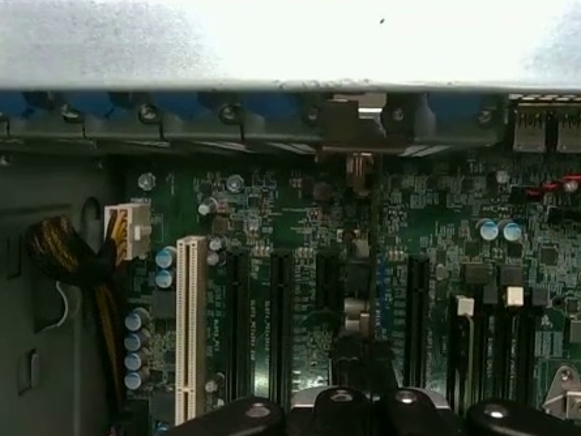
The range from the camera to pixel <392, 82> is 79 millimetres.
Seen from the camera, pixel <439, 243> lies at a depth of 224 millimetres.
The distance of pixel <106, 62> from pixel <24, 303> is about 133 millimetres.
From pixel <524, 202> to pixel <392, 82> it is 164 millimetres.
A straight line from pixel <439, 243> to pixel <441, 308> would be 29 millimetres long.
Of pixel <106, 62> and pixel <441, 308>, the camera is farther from pixel <441, 308>.
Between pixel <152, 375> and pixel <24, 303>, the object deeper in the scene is pixel <152, 375>.
